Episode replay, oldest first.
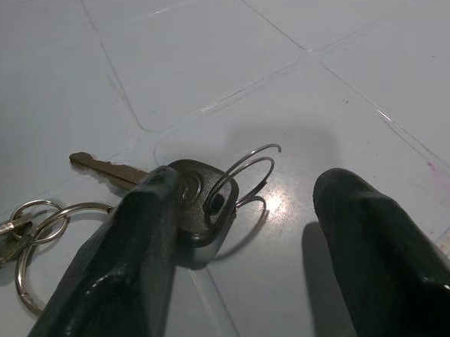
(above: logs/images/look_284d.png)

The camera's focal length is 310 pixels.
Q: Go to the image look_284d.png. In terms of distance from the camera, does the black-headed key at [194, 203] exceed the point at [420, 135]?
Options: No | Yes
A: No
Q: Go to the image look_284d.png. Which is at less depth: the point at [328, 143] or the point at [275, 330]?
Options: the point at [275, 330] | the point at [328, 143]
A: the point at [275, 330]
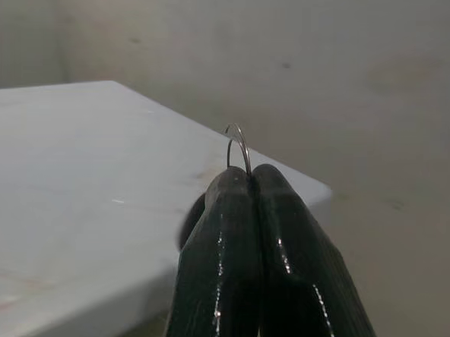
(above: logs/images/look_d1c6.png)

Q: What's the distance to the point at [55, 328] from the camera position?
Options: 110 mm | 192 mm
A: 192 mm
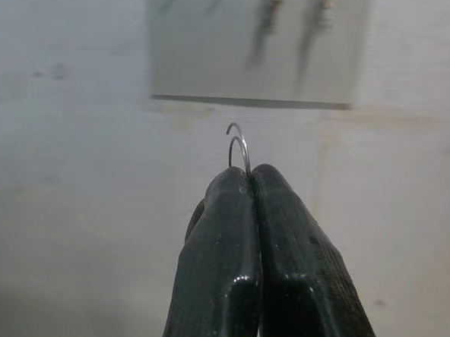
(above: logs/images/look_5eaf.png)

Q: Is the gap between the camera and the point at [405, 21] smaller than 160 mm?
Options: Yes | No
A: No
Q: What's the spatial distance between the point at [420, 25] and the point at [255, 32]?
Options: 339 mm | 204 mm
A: 204 mm
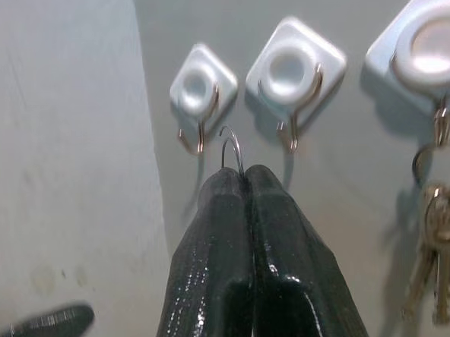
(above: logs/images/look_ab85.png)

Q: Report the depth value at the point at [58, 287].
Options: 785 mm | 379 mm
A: 379 mm
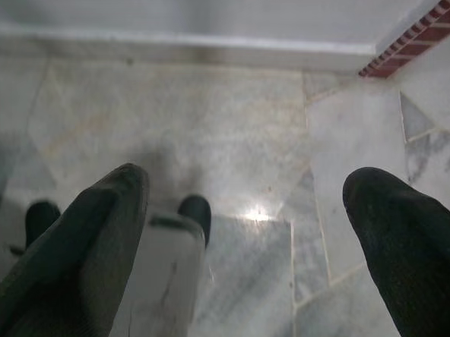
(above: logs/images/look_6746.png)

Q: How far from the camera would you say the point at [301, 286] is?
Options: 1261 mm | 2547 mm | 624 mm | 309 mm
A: 624 mm
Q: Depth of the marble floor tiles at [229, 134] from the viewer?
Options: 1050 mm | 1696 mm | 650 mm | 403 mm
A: 650 mm
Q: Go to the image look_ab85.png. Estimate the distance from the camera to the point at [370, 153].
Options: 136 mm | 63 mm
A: 136 mm
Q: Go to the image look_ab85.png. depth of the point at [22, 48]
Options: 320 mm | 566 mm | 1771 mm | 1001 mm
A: 320 mm
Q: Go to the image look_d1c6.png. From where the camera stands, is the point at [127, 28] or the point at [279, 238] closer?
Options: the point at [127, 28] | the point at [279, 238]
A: the point at [279, 238]
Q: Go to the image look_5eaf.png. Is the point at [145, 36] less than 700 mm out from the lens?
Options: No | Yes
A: Yes
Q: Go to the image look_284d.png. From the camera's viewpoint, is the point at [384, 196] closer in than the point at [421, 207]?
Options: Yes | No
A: Yes
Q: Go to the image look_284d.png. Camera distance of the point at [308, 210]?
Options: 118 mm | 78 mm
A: 118 mm
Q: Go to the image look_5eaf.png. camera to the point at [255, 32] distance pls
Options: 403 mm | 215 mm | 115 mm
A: 403 mm
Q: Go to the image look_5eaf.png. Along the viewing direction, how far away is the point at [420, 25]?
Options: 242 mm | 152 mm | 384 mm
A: 384 mm
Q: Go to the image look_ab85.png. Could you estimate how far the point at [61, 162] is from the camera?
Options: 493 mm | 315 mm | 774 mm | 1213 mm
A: 315 mm
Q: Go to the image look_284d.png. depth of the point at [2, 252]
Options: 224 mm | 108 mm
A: 108 mm
